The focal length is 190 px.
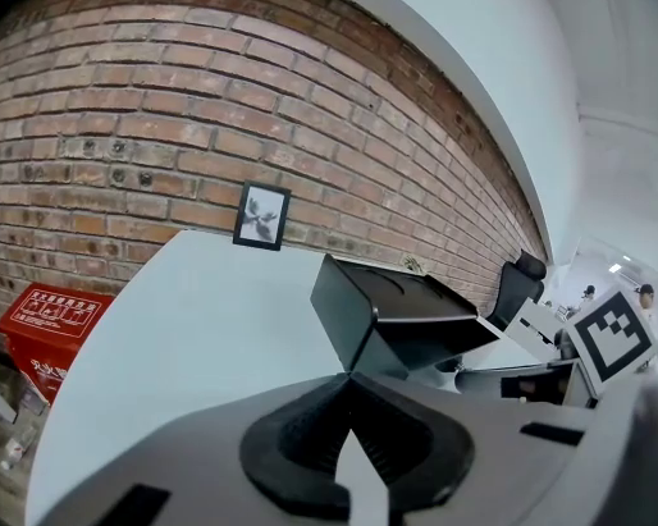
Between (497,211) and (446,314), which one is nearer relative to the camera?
(446,314)

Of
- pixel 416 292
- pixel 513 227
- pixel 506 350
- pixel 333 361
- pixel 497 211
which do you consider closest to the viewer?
pixel 333 361

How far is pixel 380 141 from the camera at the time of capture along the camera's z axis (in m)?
0.48

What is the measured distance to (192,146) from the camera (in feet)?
1.13

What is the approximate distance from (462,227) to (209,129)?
3.191 feet

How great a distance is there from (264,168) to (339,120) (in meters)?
0.22

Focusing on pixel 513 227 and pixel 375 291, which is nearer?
pixel 375 291

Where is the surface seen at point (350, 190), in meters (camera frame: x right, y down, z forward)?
(0.057, -0.203, 0.517)

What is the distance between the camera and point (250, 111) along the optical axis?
357mm

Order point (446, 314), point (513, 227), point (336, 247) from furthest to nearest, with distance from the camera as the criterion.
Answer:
point (513, 227) → point (336, 247) → point (446, 314)

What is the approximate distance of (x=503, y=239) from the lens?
979 millimetres

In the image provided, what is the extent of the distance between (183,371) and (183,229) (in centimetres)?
39.3

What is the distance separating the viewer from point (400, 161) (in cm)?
53.0

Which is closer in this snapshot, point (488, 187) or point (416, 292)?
point (416, 292)

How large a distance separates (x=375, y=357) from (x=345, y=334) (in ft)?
0.15

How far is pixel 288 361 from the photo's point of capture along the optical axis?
0.18 m

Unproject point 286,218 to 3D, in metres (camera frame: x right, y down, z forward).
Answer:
(-0.110, -0.115, 0.488)

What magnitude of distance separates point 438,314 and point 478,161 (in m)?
0.82

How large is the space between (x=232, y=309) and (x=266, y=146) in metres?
0.37

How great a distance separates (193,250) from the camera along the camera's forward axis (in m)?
0.33

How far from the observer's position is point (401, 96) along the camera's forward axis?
1.451 ft

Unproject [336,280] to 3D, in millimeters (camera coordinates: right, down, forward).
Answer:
(8, 21, 228)

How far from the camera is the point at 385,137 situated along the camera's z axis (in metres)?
0.48
